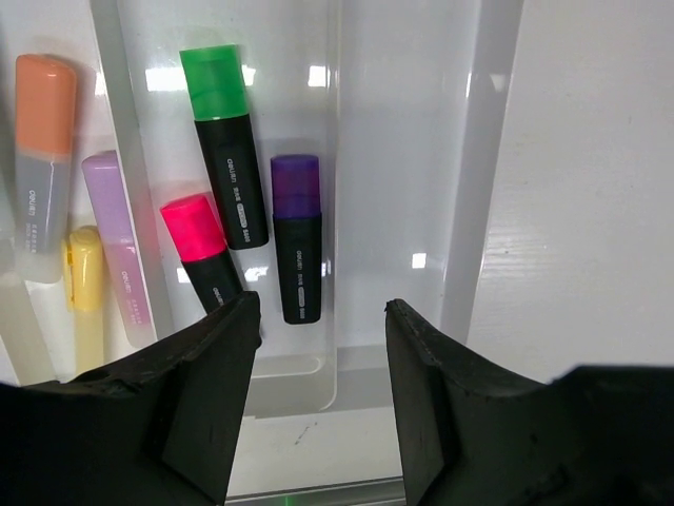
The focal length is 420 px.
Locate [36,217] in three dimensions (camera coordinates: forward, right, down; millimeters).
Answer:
(211, -155, -20)

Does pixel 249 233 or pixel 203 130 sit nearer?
pixel 203 130

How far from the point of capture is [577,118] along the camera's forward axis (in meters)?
0.248

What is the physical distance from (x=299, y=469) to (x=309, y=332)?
5.47 inches

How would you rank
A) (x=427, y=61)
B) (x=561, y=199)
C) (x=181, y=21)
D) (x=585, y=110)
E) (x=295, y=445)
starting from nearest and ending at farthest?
(x=181, y=21)
(x=427, y=61)
(x=585, y=110)
(x=561, y=199)
(x=295, y=445)

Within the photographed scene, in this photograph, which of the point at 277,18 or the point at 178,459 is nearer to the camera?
the point at 178,459

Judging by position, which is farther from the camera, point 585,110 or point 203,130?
point 585,110

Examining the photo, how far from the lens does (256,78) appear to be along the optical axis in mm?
211

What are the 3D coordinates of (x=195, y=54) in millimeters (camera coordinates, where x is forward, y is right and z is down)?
(190, -65, -94)

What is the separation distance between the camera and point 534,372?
333 mm

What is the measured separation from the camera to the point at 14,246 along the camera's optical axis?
220 millimetres

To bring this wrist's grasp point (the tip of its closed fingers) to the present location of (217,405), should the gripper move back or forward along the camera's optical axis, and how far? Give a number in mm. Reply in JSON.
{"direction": "back", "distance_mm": 48}

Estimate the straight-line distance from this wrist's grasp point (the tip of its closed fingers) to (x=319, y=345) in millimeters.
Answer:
145

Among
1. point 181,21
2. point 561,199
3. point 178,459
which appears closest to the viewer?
point 178,459

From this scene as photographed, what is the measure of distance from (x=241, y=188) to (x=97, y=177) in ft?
0.231

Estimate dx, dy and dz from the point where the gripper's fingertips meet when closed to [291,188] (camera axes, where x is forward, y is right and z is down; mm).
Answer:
(70, -18, -53)

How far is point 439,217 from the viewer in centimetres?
26.1

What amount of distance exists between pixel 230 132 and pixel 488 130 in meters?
0.143

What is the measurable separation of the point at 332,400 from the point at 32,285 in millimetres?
192

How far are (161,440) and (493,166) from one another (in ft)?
0.675

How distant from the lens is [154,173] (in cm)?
22.3

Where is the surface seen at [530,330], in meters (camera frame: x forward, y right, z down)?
(0.313, 0.147, 0.056)

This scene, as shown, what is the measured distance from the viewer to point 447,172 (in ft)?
0.817

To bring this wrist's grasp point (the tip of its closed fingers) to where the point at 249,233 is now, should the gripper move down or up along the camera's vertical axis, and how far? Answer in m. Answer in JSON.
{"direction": "up", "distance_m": 0.030}

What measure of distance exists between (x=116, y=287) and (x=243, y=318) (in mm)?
143

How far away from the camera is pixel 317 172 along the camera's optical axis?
0.222 m

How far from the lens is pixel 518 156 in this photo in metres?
0.253
